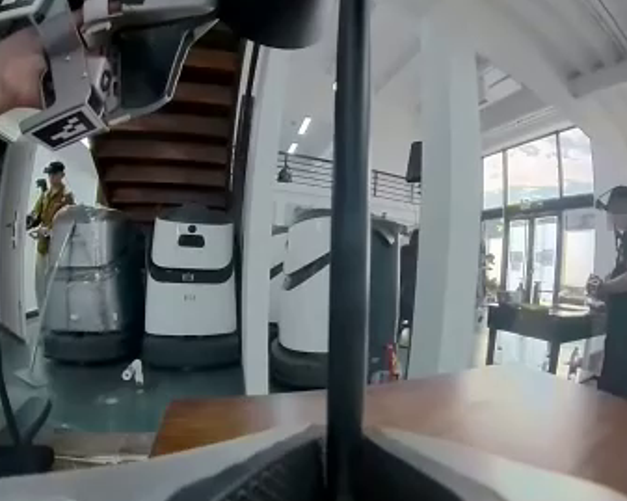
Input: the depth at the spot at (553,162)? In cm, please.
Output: 528.6 centimetres
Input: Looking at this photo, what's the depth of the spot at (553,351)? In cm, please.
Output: 104.9 centimetres
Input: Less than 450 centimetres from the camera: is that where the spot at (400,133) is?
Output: No
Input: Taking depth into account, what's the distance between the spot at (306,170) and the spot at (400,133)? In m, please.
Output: 2.893 metres
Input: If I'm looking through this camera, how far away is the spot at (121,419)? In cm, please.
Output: 107.1 centimetres
